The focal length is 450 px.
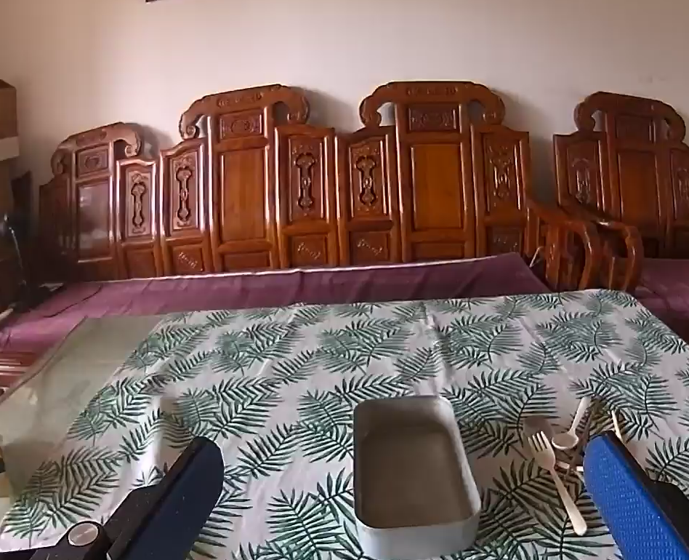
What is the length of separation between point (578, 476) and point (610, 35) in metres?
1.70

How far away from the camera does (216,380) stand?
72.6 cm

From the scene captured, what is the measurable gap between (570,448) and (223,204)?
1.46 meters

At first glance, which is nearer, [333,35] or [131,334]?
[131,334]

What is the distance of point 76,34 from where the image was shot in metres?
1.54

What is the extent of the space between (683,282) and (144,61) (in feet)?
7.17

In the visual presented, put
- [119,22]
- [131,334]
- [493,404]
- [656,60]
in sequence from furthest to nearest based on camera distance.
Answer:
[119,22] → [656,60] → [131,334] → [493,404]

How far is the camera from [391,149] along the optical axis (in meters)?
1.55

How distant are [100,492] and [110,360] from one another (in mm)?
393

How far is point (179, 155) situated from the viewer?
163.7cm

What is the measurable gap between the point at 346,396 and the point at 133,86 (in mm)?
1643

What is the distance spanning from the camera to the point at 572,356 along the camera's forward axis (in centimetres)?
69.1

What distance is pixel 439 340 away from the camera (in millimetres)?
788

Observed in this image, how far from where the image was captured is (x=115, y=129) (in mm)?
1637

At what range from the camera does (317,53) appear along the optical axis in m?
1.52

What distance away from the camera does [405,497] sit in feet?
1.48

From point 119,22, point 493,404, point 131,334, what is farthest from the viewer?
point 119,22

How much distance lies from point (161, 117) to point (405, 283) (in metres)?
1.19

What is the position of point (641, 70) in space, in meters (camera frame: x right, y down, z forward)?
(1.151, -0.883, 1.366)

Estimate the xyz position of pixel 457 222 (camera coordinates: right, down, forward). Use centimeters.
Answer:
(39.8, -20.9, 154.8)

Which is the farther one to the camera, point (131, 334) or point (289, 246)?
point (289, 246)

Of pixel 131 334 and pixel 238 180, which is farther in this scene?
pixel 238 180

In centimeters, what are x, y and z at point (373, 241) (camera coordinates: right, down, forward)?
(10.1, -13.6, 159.0)
